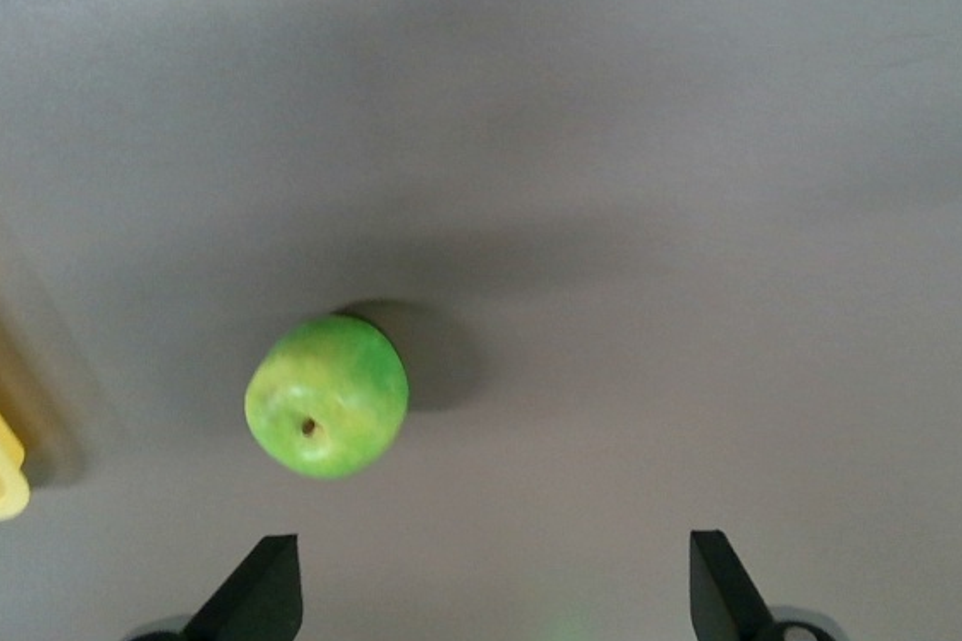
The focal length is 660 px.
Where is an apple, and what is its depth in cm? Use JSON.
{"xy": [327, 397], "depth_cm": 32.5}
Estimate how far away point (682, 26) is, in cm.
28.6
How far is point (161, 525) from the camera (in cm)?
48.2
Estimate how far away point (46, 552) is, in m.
0.51
